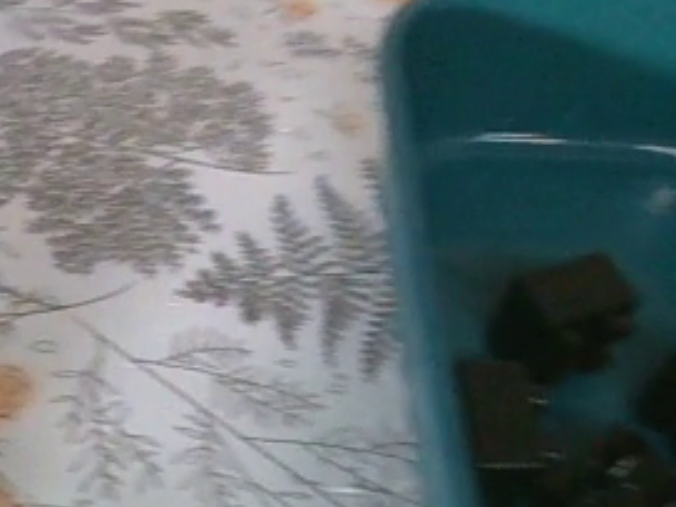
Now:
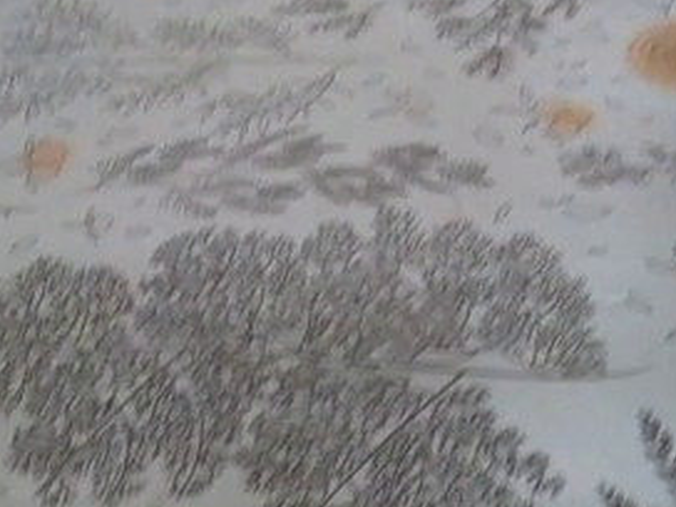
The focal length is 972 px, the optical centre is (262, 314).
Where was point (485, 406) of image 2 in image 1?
[186, 180]
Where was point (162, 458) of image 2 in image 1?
out of view
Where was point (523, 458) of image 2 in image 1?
[200, 211]
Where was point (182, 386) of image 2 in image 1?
out of view
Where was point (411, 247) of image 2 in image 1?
[167, 79]
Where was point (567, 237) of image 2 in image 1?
[272, 87]
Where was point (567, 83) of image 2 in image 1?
out of view
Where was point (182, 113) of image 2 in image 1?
out of view
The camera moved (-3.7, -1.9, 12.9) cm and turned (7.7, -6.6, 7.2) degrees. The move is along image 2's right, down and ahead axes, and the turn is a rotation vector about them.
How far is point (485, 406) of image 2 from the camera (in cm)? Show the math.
In image 1: (186, 180)
Lens distortion: small
Without the rotation = (186, 180) rotated by (-7.7, 6.6, -7.2) degrees = (290, 315)
Shift in x = 290 − 485 = -195 px
Pixels from centre = 290 − 262 = 28 px
Depth = (focal length × move right − pixels from centre × move ahead) ÷ shift = (972 × (-3.7) − 28 × 12.9) ÷ (-195) = (-3596.4 − 361.2) ÷ (-195) = -3957.6 ÷ (-195) = 20.3 cm
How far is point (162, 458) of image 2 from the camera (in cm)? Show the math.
In image 1: out of view, so can't triangulate
Estimated depth ≈ 20.0 cm
